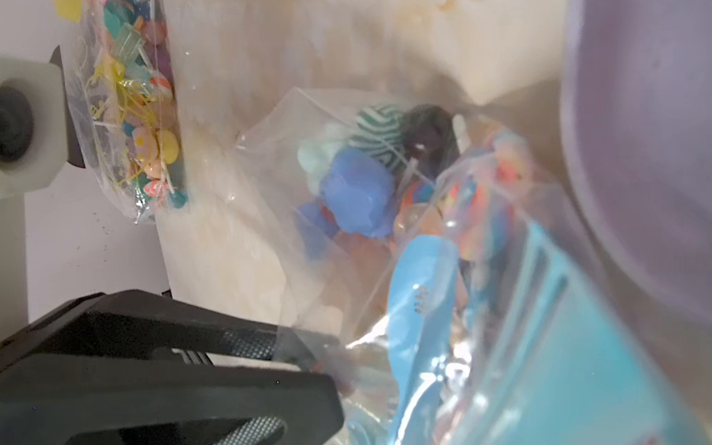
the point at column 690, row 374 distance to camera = 8.6 cm
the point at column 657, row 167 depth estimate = 8.3 cm
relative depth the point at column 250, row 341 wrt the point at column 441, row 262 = 5.4 cm
